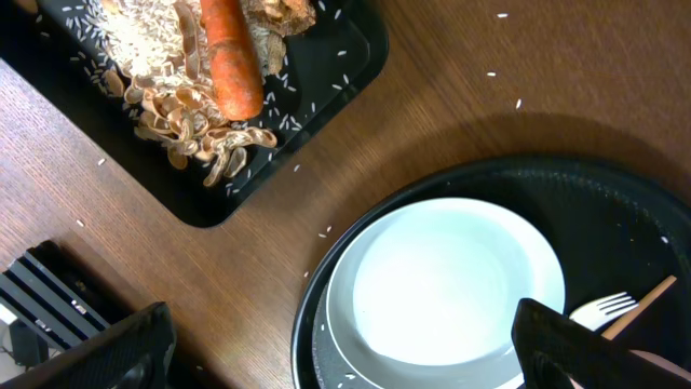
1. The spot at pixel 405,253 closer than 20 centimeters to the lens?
nope
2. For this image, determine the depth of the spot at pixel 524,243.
The spot at pixel 524,243 sits about 28 centimeters away.
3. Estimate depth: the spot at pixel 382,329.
Somewhere near 31 centimeters.
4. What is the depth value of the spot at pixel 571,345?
7 centimeters, roughly.
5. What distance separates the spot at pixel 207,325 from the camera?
Around 32 centimeters.
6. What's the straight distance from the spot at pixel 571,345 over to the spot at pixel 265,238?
~25 centimeters
